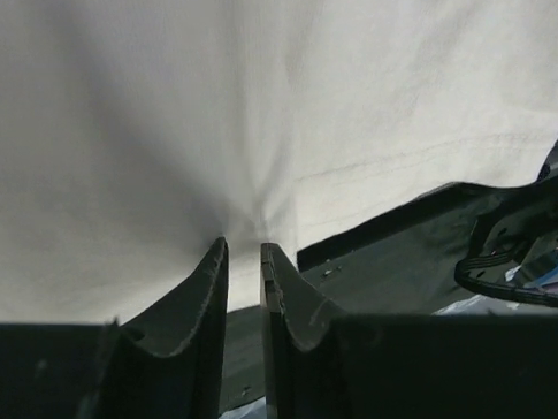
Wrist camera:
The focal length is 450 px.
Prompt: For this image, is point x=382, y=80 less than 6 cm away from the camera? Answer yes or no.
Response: no

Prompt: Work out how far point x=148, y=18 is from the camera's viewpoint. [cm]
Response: roughly 9.7 cm

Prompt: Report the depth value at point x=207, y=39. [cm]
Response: roughly 10.6 cm

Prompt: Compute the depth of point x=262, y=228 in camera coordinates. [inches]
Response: roughly 6.0 in

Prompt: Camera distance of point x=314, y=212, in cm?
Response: roughly 16.4 cm

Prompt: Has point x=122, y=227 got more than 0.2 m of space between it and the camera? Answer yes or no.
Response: no

